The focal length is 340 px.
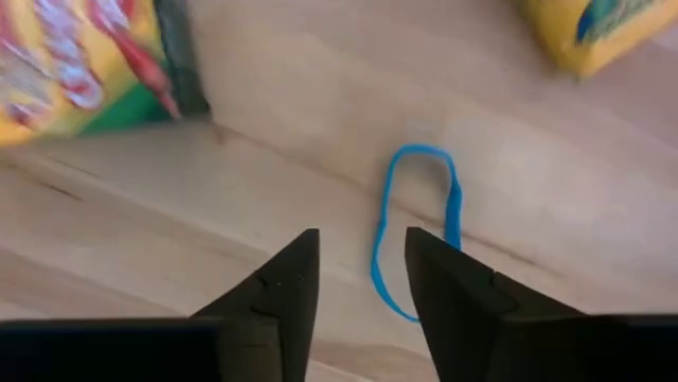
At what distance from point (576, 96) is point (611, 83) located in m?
0.01

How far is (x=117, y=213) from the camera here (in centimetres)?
15.0

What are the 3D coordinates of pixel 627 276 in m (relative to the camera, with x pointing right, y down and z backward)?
(0.126, 0.038, -0.147)

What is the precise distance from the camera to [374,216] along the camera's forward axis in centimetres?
14.6

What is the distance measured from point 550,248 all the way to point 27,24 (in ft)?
0.68

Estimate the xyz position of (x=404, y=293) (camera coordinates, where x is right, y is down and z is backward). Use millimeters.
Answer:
(30, 47, -154)

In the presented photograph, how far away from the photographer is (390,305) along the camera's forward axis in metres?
0.15

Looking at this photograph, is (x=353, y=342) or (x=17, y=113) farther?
(x=353, y=342)

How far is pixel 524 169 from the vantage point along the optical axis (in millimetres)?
138

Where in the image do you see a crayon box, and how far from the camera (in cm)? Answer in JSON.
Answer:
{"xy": [78, 69], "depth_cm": 10.9}

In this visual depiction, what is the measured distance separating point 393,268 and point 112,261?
12.8cm

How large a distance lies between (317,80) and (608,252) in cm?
14.2

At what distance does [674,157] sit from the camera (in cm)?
13.4

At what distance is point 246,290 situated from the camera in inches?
2.59

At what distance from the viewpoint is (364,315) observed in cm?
15.8

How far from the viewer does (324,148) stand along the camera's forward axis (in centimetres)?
14.0

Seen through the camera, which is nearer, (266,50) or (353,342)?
(266,50)
